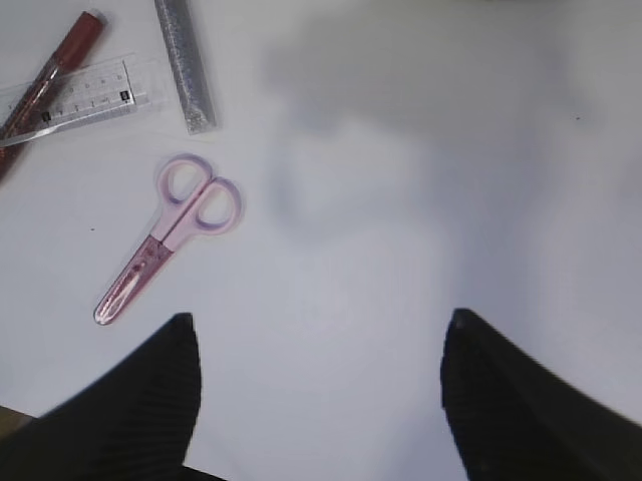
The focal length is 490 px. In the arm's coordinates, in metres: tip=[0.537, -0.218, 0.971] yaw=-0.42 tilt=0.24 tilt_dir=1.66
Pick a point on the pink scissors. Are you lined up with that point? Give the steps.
Pink scissors: pixel (179, 222)
Where the gripper would land: (348, 200)
Gap right in the picture ≈ -0.102 m
Gap up in the picture ≈ -0.015 m
Picture right, in the arm's axes = (cos(yaw), sin(yaw)) = (cos(-0.42), sin(-0.42)) = (0.913, -0.408)
Picture up, in the arm's axes = (-sin(yaw), cos(yaw)) = (0.408, 0.913)
Move = gap right × picture right + gap up × picture up = -0.102 × (0.913, -0.408) + (-0.015) × (0.408, 0.913) = (-0.099, 0.028) m
Target = tip + move = (0.537, -0.218) + (-0.099, 0.028) = (0.438, -0.190) m
Length of the move = √((-0.099)² + 0.028²) = 0.103 m
Lined up (within 0.02 m)? 0.103 ≥ 0.02, so no
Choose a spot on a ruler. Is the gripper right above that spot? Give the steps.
Ruler: pixel (112, 89)
Where the gripper would land: (348, 200)
Gap right in the picture ≈ -0.134 m
Gap up in the picture ≈ 0.064 m
Picture right, in the arm's axes = (cos(yaw), sin(yaw)) = (cos(-0.42), sin(-0.42)) = (0.913, -0.408)
Picture up, in the arm's axes = (-sin(yaw), cos(yaw)) = (0.408, 0.913)
Move = gap right × picture right + gap up × picture up = -0.134 × (0.913, -0.408) + 0.064 × (0.408, 0.913) = (-0.096, 0.113) m
Target = tip + move = (0.537, -0.218) + (-0.096, 0.113) = (0.441, -0.105) m
Length of the move = √((-0.096)² + 0.113²) = 0.148 m
Lined up (within 0.02 m)? 0.148 ≥ 0.02, so no
